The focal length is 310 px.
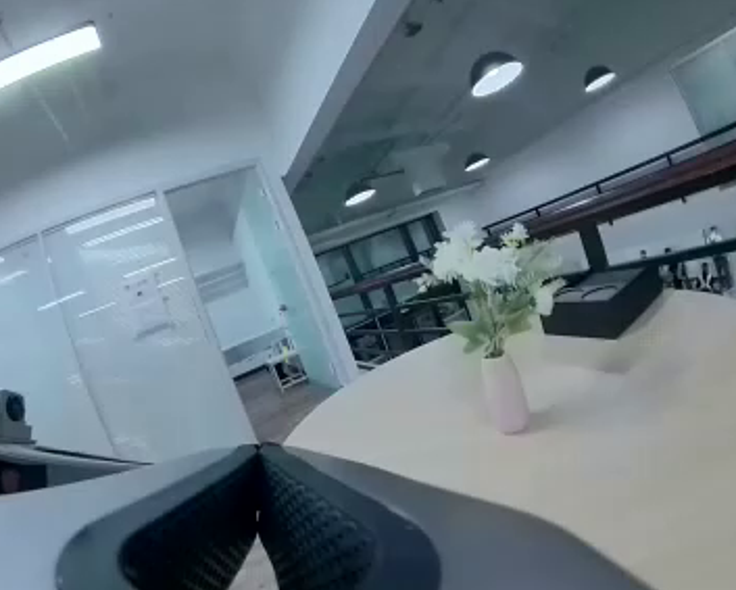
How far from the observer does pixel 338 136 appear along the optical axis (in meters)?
4.16

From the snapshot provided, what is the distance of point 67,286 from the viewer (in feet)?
5.56

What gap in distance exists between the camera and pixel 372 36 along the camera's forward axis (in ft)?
4.59

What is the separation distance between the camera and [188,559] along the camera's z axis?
2.37 inches

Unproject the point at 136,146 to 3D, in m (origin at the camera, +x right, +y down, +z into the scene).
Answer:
(-1.865, -1.285, 1.999)

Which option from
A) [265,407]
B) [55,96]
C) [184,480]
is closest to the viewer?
[184,480]

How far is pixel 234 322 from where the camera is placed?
340.8 cm

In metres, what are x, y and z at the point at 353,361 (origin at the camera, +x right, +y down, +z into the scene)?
(-0.114, 0.580, 2.765)

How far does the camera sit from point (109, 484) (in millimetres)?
56

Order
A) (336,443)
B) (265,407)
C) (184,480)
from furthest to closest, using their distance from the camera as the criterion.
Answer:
(265,407) > (336,443) > (184,480)

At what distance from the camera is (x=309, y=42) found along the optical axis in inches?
65.34

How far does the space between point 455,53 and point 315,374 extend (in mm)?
4063

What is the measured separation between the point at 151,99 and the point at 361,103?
8.367ft

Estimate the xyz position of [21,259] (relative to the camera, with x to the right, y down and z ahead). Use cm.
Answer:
(-266.7, -27.3, 149.8)

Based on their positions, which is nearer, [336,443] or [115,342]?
[336,443]

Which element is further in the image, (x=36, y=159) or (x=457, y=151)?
(x=457, y=151)

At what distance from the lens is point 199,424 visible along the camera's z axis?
2.14 meters

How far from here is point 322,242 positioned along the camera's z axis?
4490 millimetres

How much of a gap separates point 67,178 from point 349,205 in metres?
3.64

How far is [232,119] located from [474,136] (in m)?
4.52

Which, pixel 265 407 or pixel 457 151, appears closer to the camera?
pixel 265 407

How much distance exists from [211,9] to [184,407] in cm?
321.8

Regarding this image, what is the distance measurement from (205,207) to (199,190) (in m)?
0.32
